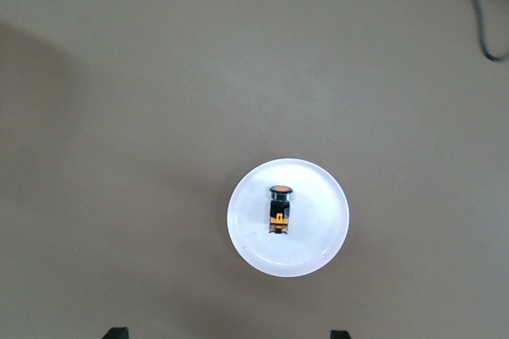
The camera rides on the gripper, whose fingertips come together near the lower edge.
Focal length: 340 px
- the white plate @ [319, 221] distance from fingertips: 391 millimetres
